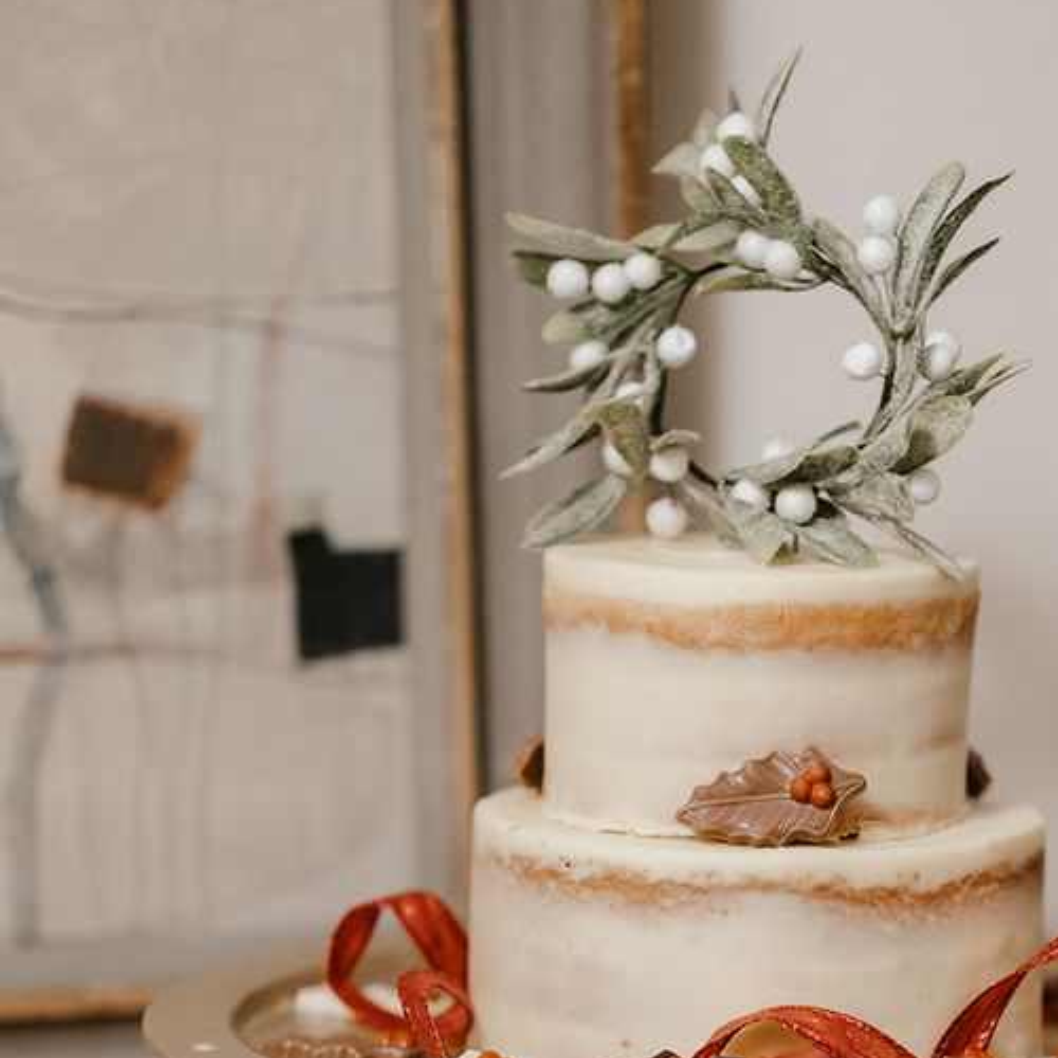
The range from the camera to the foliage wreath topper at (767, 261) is 38.6 inches.
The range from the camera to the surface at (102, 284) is 44.4 inches.
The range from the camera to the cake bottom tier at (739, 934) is 38.0 inches.
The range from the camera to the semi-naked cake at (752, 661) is 38.2 inches.
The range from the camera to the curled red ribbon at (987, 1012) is 38.7 inches.
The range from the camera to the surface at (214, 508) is 45.2 inches.
